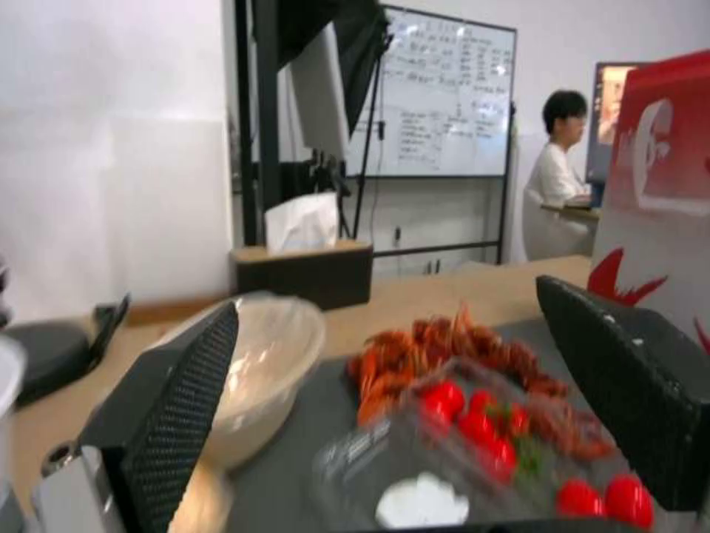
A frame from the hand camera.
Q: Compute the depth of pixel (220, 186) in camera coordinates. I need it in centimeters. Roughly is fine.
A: 56 cm
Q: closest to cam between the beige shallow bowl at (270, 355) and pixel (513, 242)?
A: the beige shallow bowl at (270, 355)
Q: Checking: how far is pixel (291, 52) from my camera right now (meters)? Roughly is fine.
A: 0.99 m
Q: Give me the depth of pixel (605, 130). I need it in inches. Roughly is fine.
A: 55 in
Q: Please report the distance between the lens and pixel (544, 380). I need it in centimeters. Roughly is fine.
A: 40 cm
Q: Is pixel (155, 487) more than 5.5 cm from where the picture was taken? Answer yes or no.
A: yes
